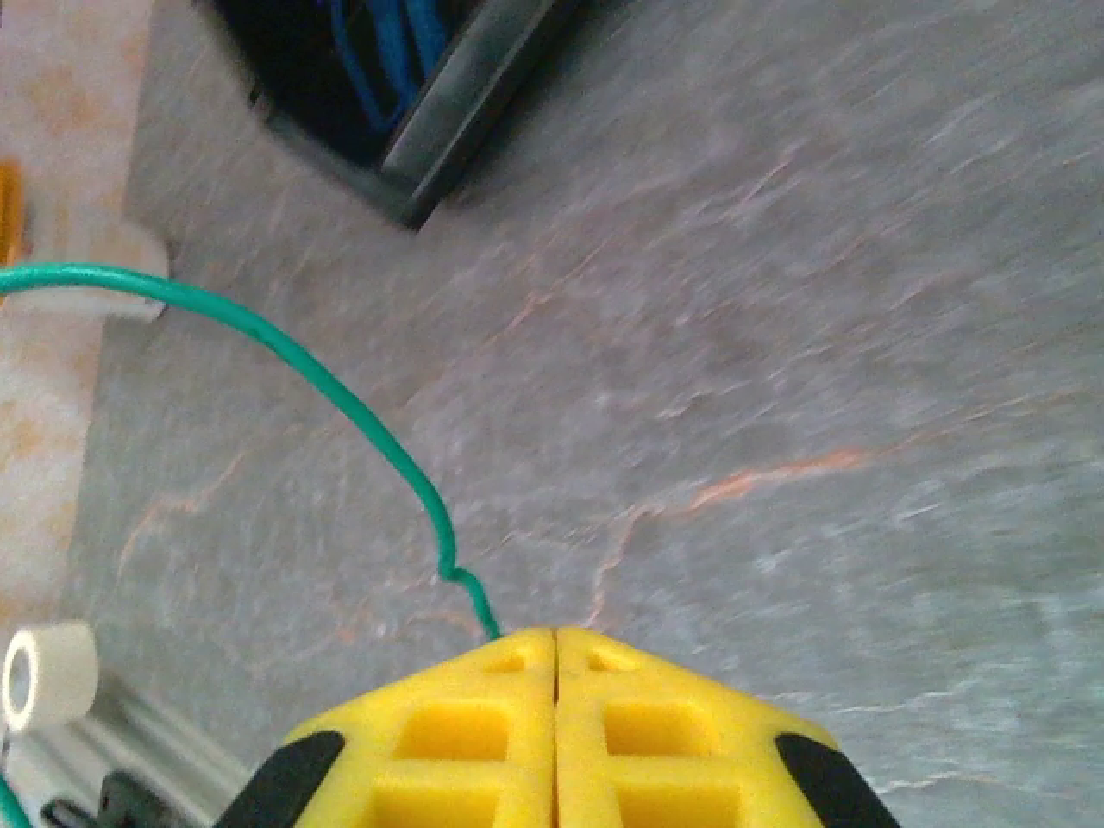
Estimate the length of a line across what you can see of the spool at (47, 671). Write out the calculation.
True size ≈ 6.7 cm
Opposite edges: (41, 626), (55, 725)
Size in pixels = √((55 − 41)² + (725 − 626)²) = 100 px
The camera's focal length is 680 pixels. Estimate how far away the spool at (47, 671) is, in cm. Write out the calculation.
Distance from the camera = focal length × true size / size in pixels = 680 × 6.7 / 100 = 45.6 cm
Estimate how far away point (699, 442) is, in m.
0.216
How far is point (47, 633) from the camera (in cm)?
46.2
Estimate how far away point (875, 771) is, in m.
0.176
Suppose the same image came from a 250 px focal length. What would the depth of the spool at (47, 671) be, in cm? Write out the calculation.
Distance from the camera = focal length × true size / size in pixels = 250 × 6.7 / 100 = 16.8 cm
